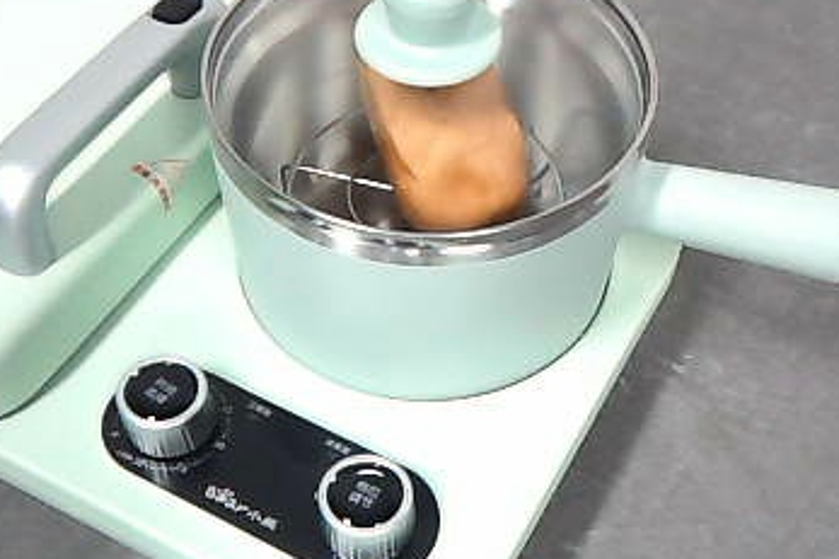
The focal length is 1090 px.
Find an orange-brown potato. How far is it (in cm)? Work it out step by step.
Position in the image: (450, 141)
Edges: (382, 152), (523, 132)
Span in pixels = √((523 - 382)² + (152 - 132)²) = 142 px
True span ≈ 5.0 cm
Depth = focal length × true span / span in pixels = 1090 × 5.0 / 142 = 38.4 cm
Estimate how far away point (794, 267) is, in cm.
39.0
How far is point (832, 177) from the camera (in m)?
0.55
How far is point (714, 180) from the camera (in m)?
0.39
